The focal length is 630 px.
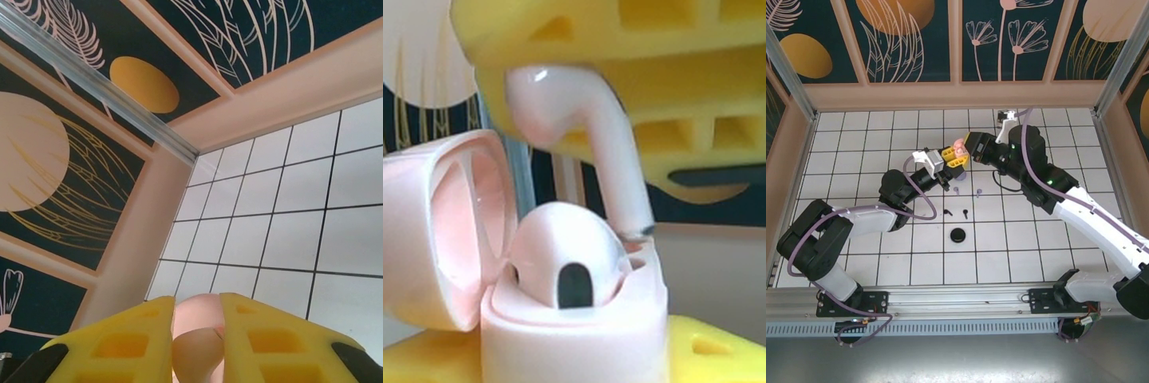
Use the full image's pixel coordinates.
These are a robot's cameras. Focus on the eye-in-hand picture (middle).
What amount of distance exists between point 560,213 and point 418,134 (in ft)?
2.207

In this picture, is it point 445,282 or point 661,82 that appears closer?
point 445,282

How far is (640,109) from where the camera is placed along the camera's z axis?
0.096 metres

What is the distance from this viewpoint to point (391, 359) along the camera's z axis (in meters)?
0.077

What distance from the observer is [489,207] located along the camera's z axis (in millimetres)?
89

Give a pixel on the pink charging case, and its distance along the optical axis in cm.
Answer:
(575, 369), 6.2 cm

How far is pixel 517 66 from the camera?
86mm

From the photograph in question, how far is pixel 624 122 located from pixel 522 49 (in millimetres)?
19

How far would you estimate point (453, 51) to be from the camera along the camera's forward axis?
761 millimetres

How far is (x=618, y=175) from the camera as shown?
0.085m

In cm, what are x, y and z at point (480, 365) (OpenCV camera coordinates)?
(-1.1, 2.0, 7.5)

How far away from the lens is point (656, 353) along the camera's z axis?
2.58 inches

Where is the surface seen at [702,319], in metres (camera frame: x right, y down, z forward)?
(0.152, 0.150, 0.763)

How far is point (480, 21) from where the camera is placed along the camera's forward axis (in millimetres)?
84

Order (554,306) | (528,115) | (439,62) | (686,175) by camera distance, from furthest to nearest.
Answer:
(439,62), (686,175), (528,115), (554,306)

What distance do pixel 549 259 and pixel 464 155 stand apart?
0.078 feet

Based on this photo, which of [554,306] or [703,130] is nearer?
[554,306]

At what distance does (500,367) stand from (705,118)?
0.054 m
